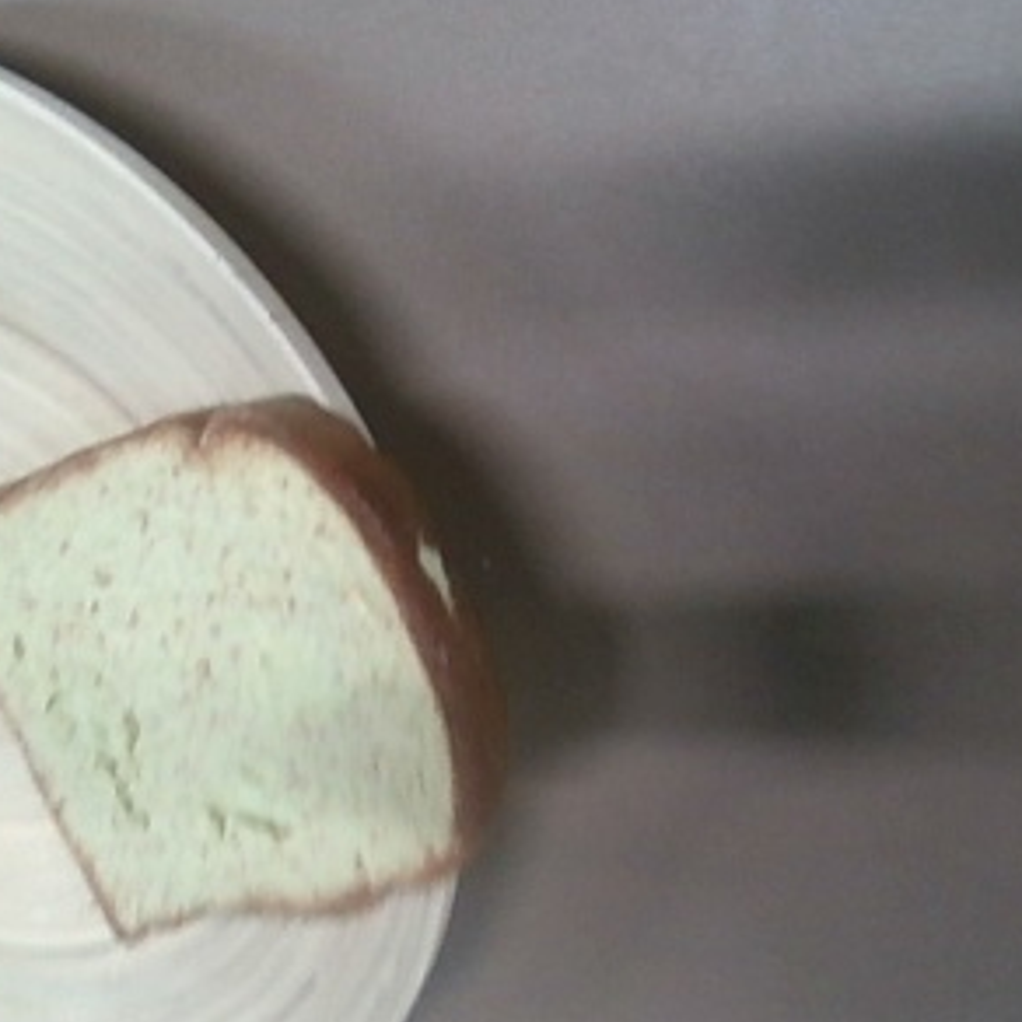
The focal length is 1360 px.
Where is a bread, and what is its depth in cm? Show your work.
Pixel: (218, 635)
Opposite edges: (120, 438), (341, 907)
Apparent size = sqrt((341 - 120)^2 + (907 - 438)^2) = 518 px
True size ≈ 10.9 cm
Distance = focal length * true size / apparent size = 1360 * 10.9 / 518 = 28.6 cm
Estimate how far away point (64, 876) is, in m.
0.370
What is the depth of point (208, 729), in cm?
29.6
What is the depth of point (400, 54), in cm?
27.8
